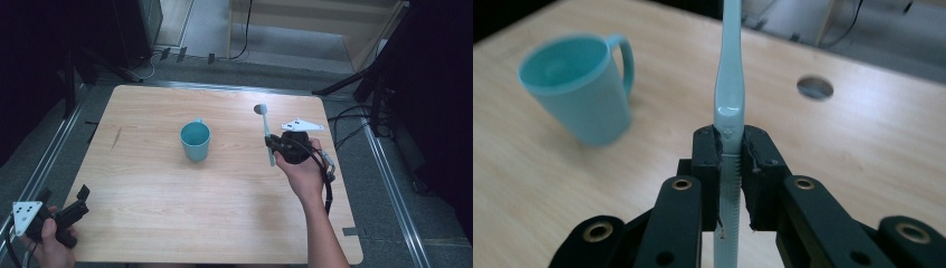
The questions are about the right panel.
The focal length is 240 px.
Along the viewing direction, how far away is the pale toothbrush near (x=730, y=101)?
a) 4.3 centimetres
b) 2.0 centimetres
c) 19.6 centimetres
d) 9.2 centimetres
-> d
Along the viewing direction, how far away is the spot at (x=793, y=15)?
a) 172.5 centimetres
b) 92.5 centimetres
c) 49.6 centimetres
d) 321.7 centimetres
-> a
Along the viewing direction, how far away is the spot at (x=502, y=257)?
a) 11.7 centimetres
b) 41.9 centimetres
c) 22.1 centimetres
d) 6.2 centimetres
-> c
Along the viewing direction, how far away is the spot at (x=541, y=94)?
a) 36.3 centimetres
b) 21.0 centimetres
-> b
